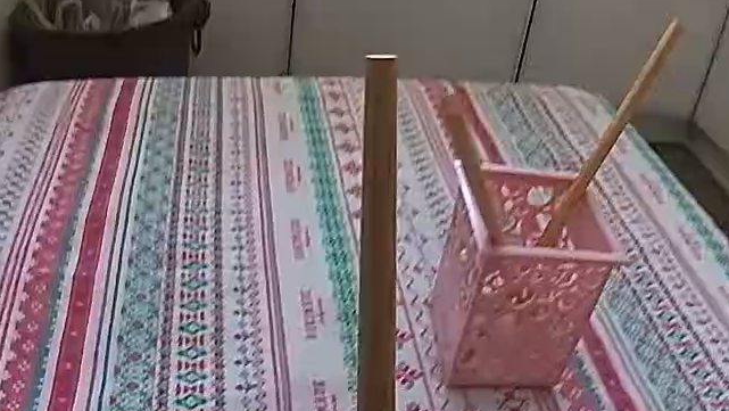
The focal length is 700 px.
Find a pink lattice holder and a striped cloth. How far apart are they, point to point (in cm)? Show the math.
Pink lattice holder: at (508, 305), depth ≈ 34.7 cm
Striped cloth: at (130, 346), depth ≈ 37.1 cm
Difference in the image plane ≈ 20.4 cm
Depth difference = 37.1 − 34.7 = 2.4 cm
Straight-line distance = √(difference in the image plane² + depth difference²) = √(20.4² + 2.4²) = 20.5 cm
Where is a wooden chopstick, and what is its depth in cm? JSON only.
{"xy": [654, 64], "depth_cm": 36.2}
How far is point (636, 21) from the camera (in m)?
1.151
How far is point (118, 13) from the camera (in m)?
0.906
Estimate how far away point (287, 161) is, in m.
0.531
